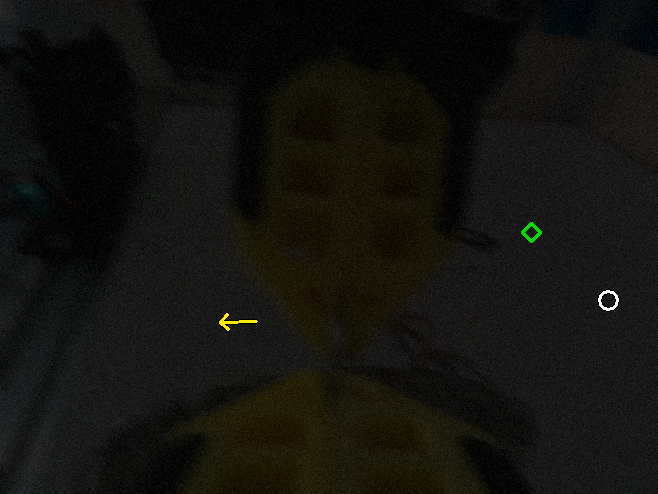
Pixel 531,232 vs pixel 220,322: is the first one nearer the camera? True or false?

false

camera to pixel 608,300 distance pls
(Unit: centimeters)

about 36.8 cm

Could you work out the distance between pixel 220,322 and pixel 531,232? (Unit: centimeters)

about 34.1 cm

